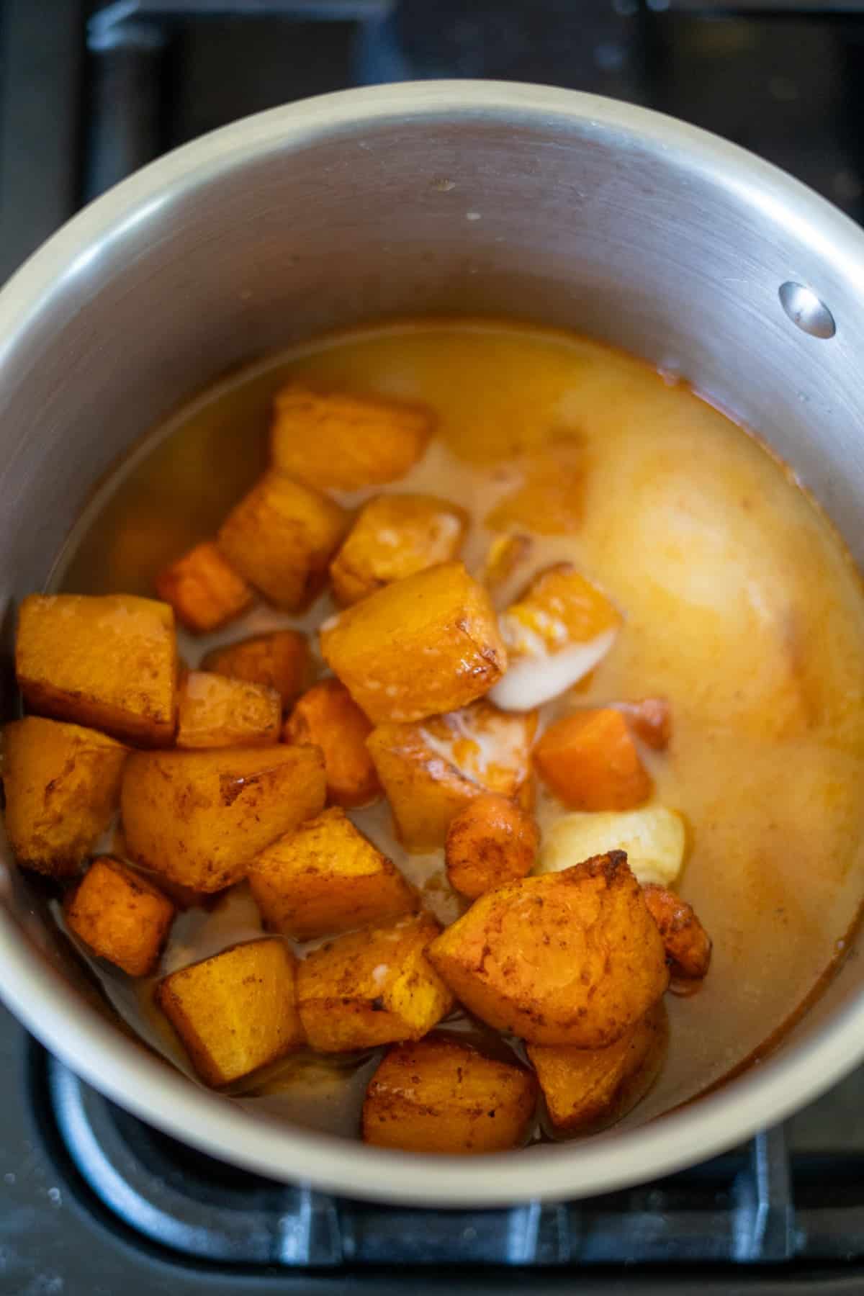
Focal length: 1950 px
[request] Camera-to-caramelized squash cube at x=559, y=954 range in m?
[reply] 0.376 m.
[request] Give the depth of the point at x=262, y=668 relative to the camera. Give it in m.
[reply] 0.424 m.
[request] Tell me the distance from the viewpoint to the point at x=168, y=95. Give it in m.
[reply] 0.478 m.
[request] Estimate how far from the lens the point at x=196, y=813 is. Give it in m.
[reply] 0.396 m.
